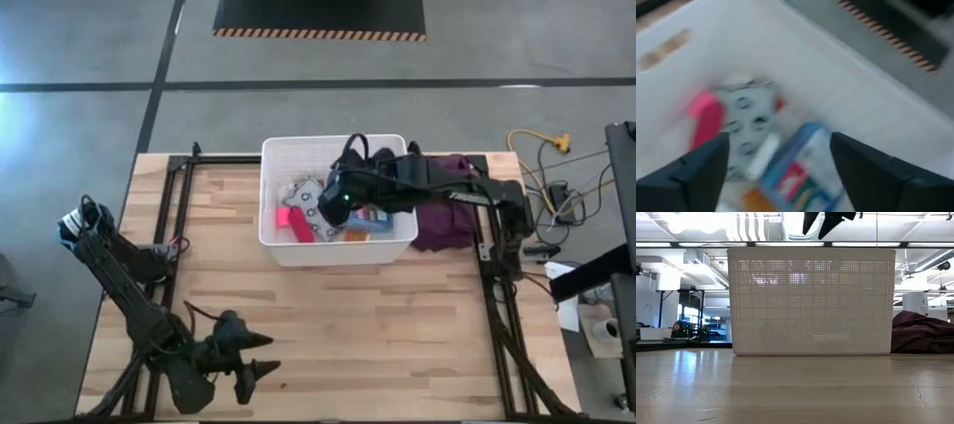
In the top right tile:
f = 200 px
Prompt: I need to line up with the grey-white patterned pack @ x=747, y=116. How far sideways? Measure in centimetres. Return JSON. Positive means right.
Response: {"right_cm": -4.7}

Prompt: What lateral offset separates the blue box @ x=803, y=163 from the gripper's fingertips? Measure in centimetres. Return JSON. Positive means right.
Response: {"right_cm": 5.3}

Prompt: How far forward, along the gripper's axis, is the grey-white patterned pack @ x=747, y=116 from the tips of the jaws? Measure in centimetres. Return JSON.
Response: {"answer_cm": 24.9}

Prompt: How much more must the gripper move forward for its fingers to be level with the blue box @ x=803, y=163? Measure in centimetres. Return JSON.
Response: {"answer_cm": 19.3}

